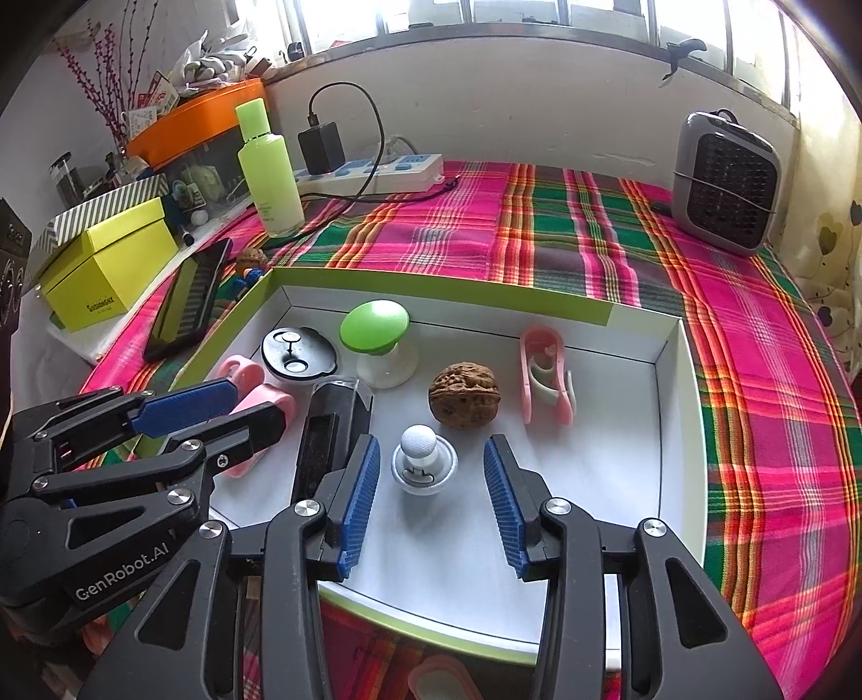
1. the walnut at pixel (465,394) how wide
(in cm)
2.9 centimeters.
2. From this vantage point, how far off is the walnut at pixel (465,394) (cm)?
12.9 centimeters.
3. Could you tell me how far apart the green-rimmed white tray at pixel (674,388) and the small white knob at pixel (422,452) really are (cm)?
11.6 centimeters.
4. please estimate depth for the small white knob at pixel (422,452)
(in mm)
111 millimeters.
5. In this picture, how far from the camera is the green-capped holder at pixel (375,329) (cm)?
14.9 centimeters.
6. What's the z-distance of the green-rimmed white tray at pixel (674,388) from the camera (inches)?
4.7 inches.
